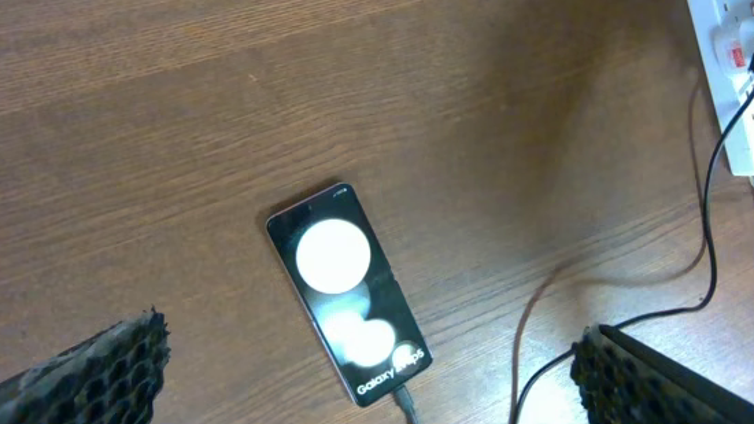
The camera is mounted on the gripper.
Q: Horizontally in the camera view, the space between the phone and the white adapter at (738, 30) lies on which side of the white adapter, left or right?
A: left
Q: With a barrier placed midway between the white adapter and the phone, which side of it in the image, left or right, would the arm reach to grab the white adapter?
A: right
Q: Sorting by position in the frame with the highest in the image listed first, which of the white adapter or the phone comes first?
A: the white adapter
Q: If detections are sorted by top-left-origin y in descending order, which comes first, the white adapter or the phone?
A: the phone
